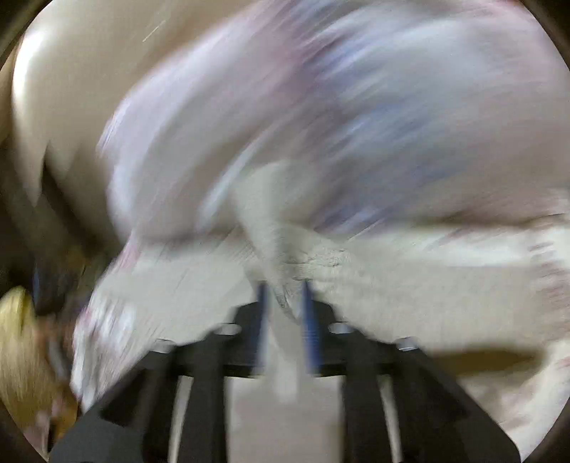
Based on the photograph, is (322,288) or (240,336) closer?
(240,336)

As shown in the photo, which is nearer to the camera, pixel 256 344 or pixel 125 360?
pixel 256 344

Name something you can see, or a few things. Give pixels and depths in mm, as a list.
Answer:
- beige garment (303,264): 289 mm

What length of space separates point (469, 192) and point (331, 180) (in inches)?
7.29

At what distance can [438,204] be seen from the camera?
233 mm

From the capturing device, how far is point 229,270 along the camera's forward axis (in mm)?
325

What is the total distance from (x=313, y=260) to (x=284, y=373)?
0.147 m

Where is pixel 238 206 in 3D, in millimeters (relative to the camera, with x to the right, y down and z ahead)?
(-67, -35, 296)

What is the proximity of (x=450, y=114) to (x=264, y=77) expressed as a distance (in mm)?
205

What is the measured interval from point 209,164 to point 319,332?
25.6cm

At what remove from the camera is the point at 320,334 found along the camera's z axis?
7.9cm

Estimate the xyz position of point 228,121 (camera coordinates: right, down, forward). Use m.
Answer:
(-0.068, -0.129, 0.231)

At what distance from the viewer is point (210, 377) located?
0.179 ft

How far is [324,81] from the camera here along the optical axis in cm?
21.8

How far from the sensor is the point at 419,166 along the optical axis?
0.211 m

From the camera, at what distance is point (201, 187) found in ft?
0.978

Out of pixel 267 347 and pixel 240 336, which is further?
pixel 267 347

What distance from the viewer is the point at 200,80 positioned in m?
0.206
